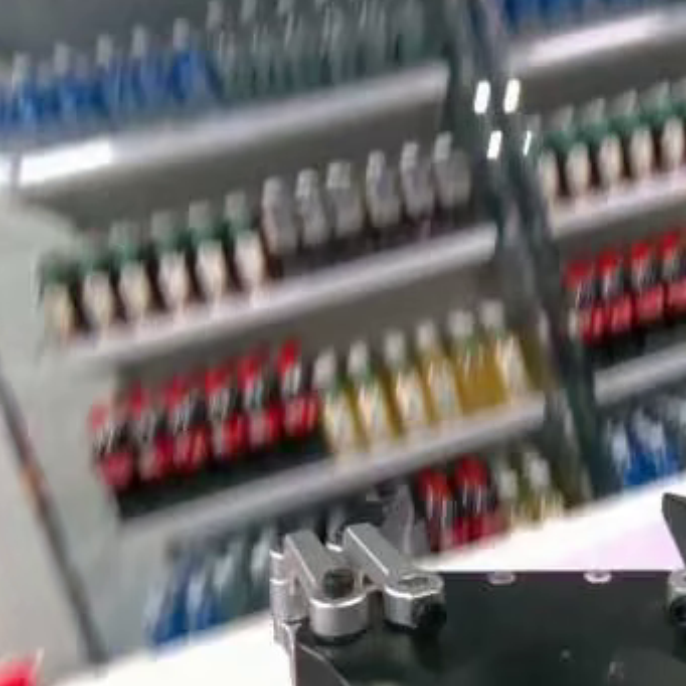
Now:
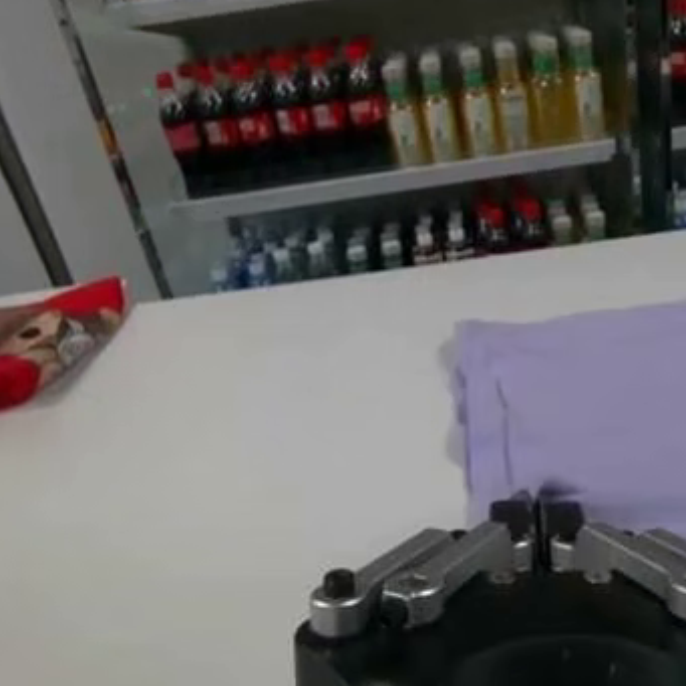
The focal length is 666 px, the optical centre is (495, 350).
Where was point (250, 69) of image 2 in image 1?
[183, 389]
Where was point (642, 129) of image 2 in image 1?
[565, 382]
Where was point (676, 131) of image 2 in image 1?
[598, 377]
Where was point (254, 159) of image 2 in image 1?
[190, 476]
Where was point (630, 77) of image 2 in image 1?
[544, 339]
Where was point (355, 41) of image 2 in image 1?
[284, 348]
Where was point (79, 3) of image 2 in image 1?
[15, 357]
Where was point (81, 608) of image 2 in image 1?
out of view
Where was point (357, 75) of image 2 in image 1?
[289, 378]
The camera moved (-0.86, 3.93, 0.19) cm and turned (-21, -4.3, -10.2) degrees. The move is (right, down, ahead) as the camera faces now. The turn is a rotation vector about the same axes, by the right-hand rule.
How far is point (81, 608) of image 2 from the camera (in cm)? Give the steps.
Same point in image 1: out of view, so can't triangulate
Estimated depth ≈ 27.2 cm
